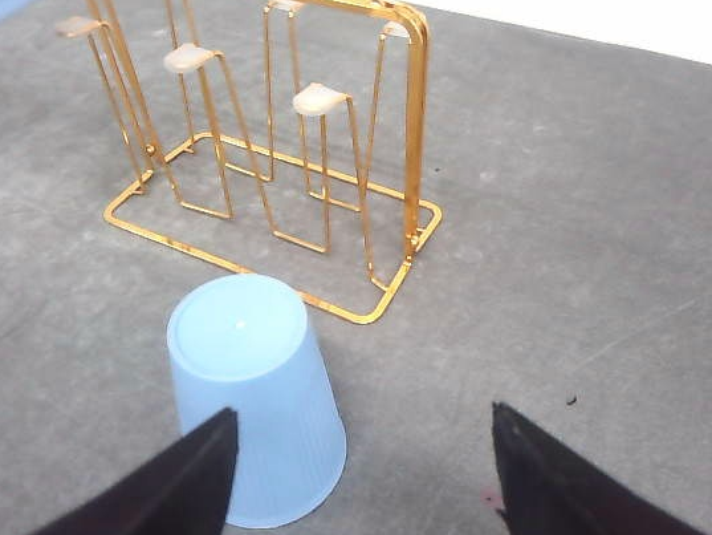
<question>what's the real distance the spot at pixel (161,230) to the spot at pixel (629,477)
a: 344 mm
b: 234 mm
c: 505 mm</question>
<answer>a</answer>
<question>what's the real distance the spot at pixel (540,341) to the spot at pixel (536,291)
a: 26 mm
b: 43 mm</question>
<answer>b</answer>
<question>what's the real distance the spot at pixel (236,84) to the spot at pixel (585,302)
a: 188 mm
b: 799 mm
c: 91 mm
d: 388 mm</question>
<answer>d</answer>
